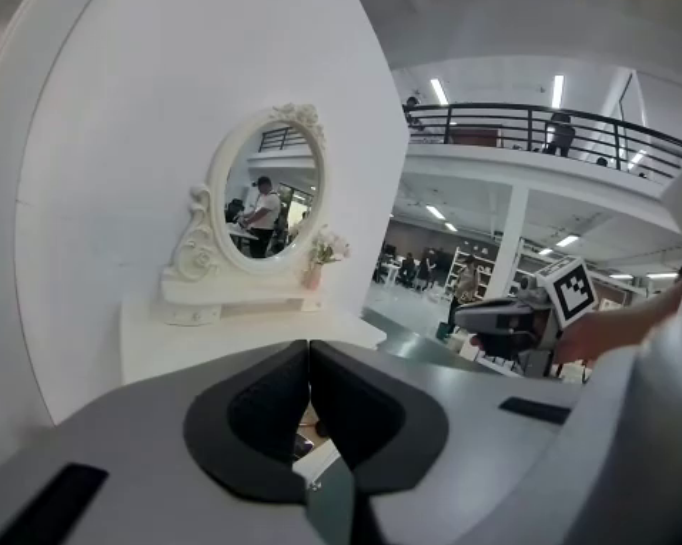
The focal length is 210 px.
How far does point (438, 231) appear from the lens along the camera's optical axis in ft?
19.156

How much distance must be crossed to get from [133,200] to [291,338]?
0.668 meters

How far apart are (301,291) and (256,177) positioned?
0.521 metres

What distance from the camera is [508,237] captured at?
2.511 meters

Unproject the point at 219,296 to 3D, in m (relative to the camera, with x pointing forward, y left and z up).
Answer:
(0.626, 0.383, -0.085)

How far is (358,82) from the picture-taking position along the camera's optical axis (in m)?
0.876

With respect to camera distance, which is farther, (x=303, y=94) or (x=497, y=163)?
(x=497, y=163)

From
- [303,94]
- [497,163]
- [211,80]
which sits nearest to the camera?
[211,80]

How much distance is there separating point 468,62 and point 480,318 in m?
5.052

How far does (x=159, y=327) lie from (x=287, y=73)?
0.985 metres

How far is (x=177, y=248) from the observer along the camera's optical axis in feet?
1.839

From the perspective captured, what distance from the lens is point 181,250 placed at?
0.565m

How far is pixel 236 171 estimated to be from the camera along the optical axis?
614mm

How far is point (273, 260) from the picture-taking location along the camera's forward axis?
872mm

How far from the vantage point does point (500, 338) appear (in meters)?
0.261

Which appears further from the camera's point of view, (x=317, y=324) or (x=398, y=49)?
(x=398, y=49)

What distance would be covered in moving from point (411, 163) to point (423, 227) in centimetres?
282.6

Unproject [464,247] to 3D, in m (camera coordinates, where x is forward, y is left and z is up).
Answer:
(5.615, -3.393, 0.594)

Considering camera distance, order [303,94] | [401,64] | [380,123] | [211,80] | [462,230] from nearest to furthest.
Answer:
[211,80], [303,94], [380,123], [401,64], [462,230]

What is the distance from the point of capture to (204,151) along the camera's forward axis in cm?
52.1

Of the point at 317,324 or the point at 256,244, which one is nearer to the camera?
the point at 256,244

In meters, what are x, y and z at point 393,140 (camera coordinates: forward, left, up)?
(1.305, -0.382, 0.888)

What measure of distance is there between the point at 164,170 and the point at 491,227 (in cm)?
634.6
